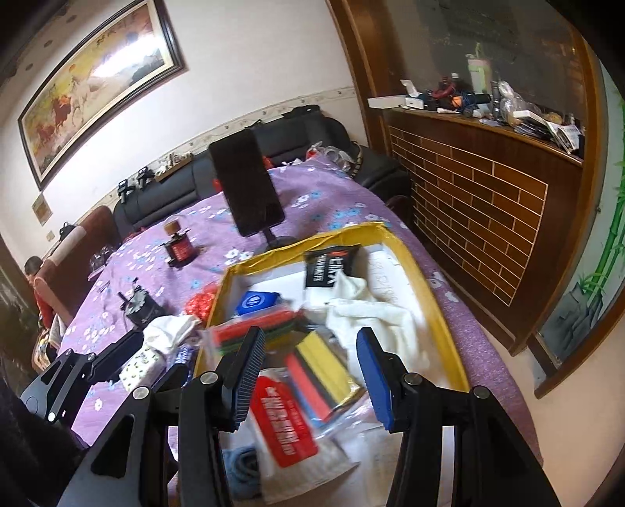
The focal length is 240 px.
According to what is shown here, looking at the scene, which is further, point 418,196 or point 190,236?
point 418,196

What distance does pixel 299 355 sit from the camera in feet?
0.683

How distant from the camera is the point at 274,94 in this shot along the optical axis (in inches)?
54.58

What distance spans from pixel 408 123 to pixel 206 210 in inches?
37.11

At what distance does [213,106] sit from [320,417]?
188.8 cm

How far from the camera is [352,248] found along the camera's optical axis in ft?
0.971

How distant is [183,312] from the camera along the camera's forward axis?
34.9 cm

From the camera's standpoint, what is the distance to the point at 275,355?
0.229 meters

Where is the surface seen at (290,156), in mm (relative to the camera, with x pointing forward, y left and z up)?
(1435, 118, 736)

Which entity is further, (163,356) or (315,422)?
(163,356)

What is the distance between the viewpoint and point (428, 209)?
3.386 feet

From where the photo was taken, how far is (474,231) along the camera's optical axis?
0.756 meters

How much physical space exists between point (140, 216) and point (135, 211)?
60 millimetres

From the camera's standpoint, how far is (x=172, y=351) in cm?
25.4

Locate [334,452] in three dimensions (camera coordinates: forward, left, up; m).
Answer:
(0.145, -0.020, -0.142)

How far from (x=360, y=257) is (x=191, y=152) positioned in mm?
1752

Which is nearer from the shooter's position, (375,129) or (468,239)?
(468,239)
